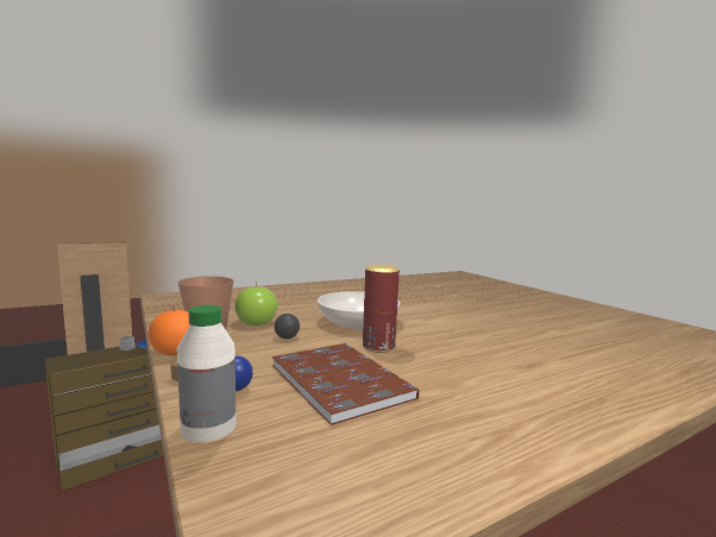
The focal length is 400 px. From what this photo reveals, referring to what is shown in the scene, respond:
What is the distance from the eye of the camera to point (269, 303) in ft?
2.355

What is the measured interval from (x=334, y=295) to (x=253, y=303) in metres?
0.180

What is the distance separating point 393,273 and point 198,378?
0.323m

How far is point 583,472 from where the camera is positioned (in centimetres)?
36.0

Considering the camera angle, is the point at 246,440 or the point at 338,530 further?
the point at 246,440

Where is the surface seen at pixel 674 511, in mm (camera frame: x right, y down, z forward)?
(1267, 977, 1588)

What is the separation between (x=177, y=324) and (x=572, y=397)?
1.753 feet

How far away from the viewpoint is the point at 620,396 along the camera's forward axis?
1.673 ft

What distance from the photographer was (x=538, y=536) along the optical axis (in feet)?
4.744

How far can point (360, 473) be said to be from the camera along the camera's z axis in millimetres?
349

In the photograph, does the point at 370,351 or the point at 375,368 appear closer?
the point at 375,368

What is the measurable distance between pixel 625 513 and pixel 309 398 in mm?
1764

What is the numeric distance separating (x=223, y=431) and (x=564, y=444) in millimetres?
340

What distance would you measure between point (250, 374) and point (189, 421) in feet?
0.348

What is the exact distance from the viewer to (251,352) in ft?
2.011

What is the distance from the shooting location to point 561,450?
0.391 m

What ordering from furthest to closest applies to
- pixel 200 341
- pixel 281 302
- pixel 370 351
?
1. pixel 281 302
2. pixel 370 351
3. pixel 200 341

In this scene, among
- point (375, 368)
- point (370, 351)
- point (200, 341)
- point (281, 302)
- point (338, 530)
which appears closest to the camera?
point (338, 530)

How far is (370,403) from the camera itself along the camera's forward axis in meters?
0.445

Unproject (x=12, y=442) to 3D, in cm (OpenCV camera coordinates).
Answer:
(-162.1, 82.1, 188.8)

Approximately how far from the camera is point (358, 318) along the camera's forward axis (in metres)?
0.696

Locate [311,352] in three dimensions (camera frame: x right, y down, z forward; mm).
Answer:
(-69, 124, 587)

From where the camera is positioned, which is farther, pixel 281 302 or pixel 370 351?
pixel 281 302
